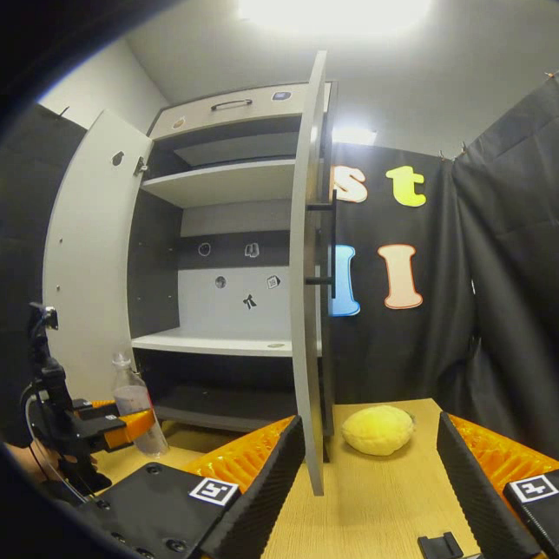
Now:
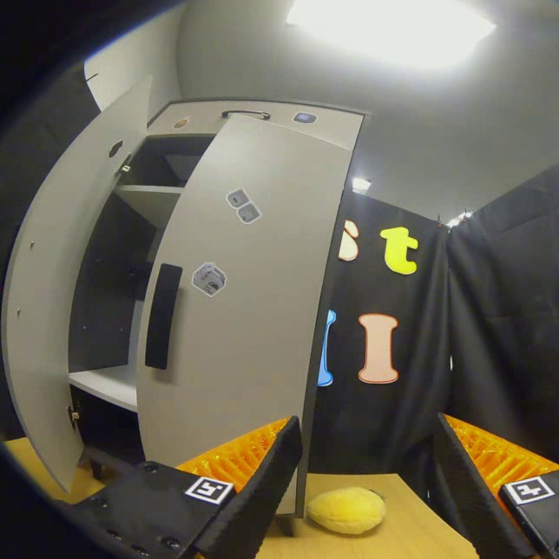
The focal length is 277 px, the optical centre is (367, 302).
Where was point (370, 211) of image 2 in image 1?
[374, 157]
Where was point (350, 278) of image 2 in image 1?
[363, 216]
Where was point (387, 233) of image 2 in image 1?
[393, 173]
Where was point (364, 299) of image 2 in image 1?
[380, 233]
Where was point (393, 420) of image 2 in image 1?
[424, 344]
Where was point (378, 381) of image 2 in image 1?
[404, 306]
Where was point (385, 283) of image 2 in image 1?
[398, 216]
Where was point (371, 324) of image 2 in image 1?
[390, 254]
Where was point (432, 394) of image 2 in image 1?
[458, 315]
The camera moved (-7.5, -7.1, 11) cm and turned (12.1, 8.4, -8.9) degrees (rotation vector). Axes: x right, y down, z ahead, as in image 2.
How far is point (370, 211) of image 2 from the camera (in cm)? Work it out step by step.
Same point in image 1: (374, 157)
Lens distortion: too large to triangulate
Depth by eye: about 129.2 cm
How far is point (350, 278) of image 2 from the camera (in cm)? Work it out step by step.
Same point in image 1: (363, 216)
Lens distortion: too large to triangulate
Depth by eye: about 112.5 cm
